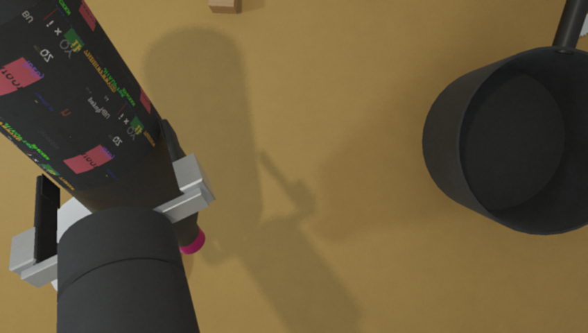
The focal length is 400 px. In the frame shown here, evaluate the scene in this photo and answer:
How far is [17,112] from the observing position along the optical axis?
0.222 m

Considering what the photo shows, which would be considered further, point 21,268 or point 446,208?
point 446,208

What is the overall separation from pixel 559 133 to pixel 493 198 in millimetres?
121

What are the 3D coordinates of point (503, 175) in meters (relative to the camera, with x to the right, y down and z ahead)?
(0.282, 0.012, 0.539)

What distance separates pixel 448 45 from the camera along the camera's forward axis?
0.526 m

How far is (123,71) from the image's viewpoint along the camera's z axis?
26.2 centimetres

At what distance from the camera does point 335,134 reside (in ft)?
1.750

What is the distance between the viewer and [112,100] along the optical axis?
0.250m

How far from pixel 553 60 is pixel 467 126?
4.74 inches

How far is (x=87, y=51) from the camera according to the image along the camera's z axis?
0.754 feet

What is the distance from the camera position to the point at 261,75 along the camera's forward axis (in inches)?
20.65

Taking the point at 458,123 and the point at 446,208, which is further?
the point at 446,208

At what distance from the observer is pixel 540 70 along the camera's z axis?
0.497 m

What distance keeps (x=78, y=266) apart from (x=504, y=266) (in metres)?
0.541

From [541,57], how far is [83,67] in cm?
46.3

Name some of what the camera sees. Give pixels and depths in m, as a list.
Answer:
- bottle (83, 112): 0.237 m
- pot (518, 135): 0.534 m

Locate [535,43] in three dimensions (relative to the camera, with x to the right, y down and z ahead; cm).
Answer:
(31.8, -16.2, 52.8)

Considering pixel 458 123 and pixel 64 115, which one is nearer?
pixel 64 115
